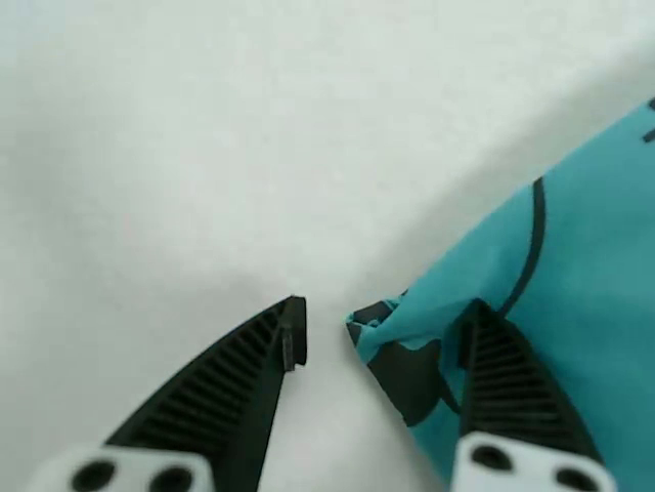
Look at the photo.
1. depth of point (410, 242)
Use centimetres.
around 13.8 cm
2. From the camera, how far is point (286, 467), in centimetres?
around 14.9 cm
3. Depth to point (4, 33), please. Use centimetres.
around 15.3 cm
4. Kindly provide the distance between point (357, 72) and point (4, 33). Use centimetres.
around 12.0 cm
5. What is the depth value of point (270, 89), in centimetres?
around 14.1 cm
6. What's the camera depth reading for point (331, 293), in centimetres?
around 14.3 cm
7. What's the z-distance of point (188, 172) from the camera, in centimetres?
around 14.7 cm
